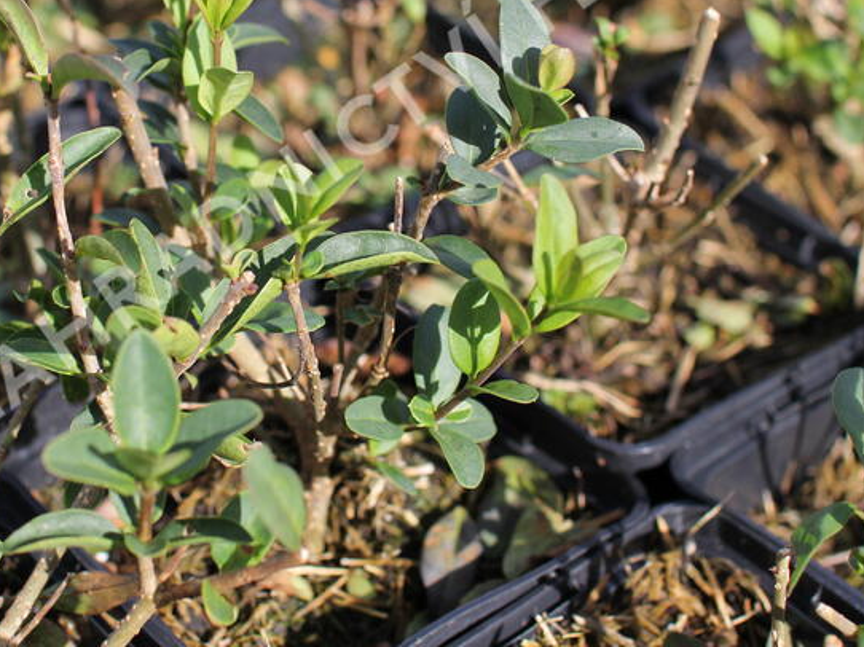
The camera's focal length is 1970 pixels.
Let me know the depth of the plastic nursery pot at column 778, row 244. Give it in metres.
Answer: roughly 0.528 meters
